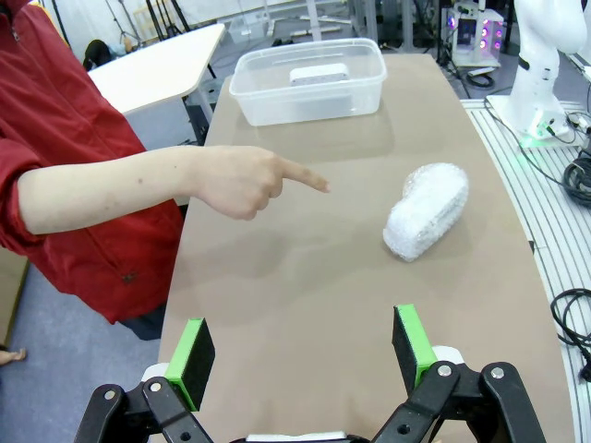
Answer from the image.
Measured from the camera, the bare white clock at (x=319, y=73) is 0.690 meters away.
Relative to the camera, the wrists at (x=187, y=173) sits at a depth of 0.366 meters.
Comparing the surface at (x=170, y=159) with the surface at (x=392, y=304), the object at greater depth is the surface at (x=392, y=304).
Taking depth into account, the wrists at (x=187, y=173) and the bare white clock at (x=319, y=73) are 0.462 meters apart.
